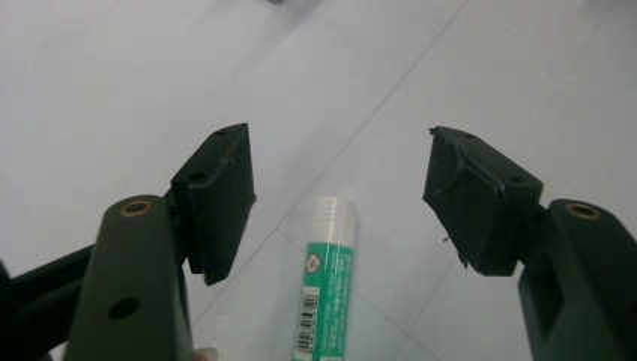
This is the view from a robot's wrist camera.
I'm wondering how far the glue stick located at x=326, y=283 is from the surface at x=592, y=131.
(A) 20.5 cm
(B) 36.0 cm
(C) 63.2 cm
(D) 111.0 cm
(A)
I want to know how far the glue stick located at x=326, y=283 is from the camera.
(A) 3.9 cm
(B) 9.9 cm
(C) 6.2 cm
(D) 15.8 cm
(D)
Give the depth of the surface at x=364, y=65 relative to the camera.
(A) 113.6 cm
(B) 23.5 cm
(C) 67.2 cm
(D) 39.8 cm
(B)
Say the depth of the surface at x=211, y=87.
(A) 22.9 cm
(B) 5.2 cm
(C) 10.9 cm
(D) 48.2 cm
(A)
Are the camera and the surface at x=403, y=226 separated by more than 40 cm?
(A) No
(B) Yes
(A)
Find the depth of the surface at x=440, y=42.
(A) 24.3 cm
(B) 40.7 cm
(A)
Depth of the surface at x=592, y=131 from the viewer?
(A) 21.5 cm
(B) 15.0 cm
(A)
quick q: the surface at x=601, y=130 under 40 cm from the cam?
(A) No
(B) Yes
(B)
